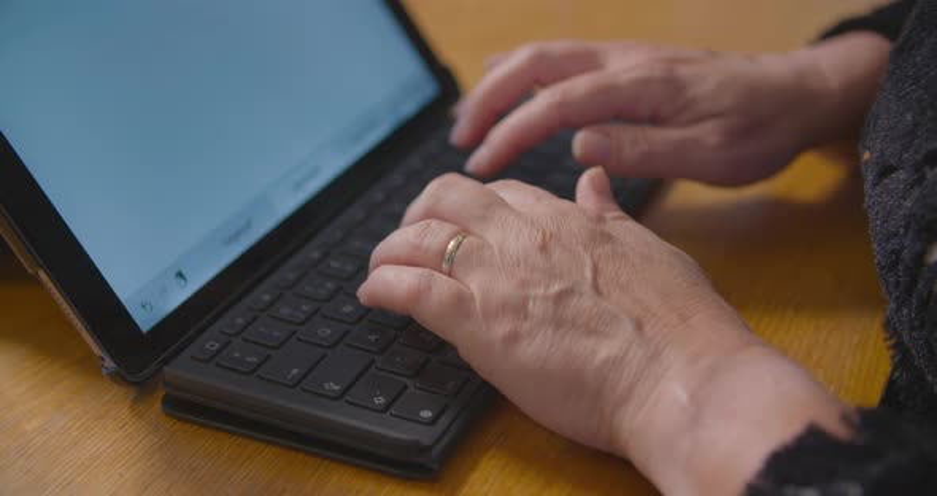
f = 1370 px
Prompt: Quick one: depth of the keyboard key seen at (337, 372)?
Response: 45.7 centimetres

